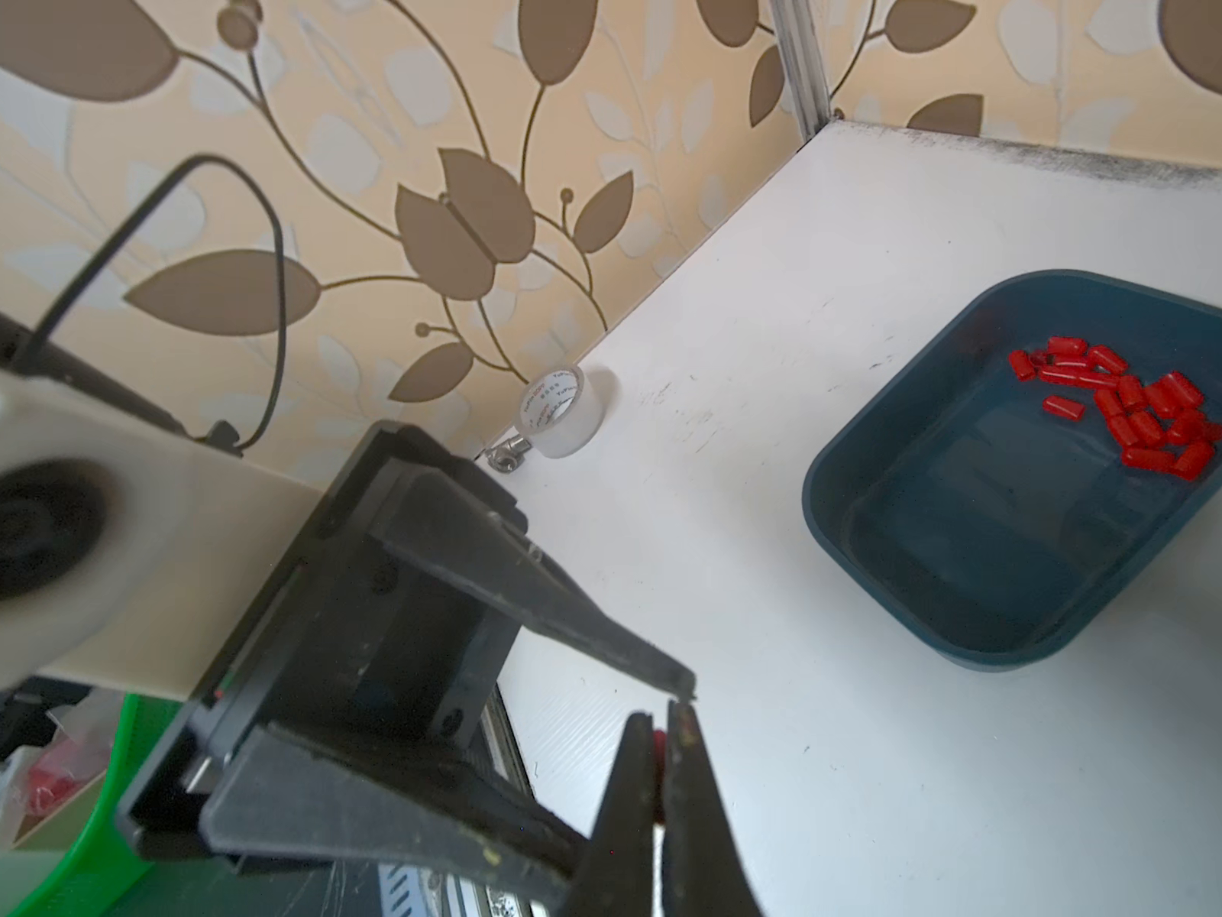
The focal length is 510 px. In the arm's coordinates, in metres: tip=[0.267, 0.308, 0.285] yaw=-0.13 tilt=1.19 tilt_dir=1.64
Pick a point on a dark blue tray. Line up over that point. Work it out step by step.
Dark blue tray: pixel (972, 504)
Spot straight below the gripper: (874, 844)
Error right in the image ≈ 0.111 m
Error up in the image ≈ 0.176 m
Image right, in the arm's axes = (cos(yaw), sin(yaw)) = (cos(-0.13), sin(-0.13)) = (0.992, -0.130)
Image up, in the arm's axes = (-sin(yaw), cos(yaw)) = (0.130, 0.992)
Move = error right · image right + error up · image up = 0.111 · (0.992, -0.130) + 0.176 · (0.130, 0.992) = (0.133, 0.160) m
New position = tip + move = (0.267, 0.308) + (0.133, 0.160) = (0.400, 0.468) m
Distance to move = √(0.133² + 0.160²) = 0.208 m
Already lined up (within 0.02 m)? 0.208 ≥ 0.02, so no
